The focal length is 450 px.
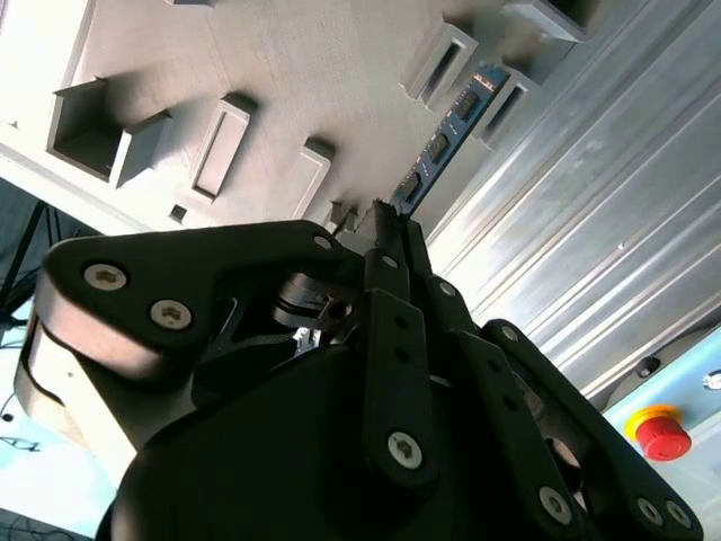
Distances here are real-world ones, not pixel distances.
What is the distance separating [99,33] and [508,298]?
0.913 feet

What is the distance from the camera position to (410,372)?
8.5 centimetres

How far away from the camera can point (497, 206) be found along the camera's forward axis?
26.4cm

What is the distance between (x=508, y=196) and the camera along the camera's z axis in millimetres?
261

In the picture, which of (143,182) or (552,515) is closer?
(552,515)

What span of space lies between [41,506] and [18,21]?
2146 mm

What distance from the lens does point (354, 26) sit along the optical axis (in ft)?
0.701

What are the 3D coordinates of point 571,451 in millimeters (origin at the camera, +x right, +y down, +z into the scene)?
(48, 41, 99)

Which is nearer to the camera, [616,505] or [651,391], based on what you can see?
[616,505]

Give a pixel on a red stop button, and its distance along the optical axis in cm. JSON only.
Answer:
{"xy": [658, 434], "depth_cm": 27.9}

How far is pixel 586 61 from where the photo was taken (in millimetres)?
222

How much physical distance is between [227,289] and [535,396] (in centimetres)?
7.7

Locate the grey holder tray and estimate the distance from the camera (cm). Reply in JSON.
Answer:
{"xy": [283, 90], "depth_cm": 22.9}

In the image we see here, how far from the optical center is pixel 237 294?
0.100 metres

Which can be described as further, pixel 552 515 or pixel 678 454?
pixel 678 454

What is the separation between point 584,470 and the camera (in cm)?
9.6

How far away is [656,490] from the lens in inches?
3.51

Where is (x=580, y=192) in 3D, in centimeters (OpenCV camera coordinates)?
(12.9, -4.4, 25.8)

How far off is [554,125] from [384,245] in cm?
15.6
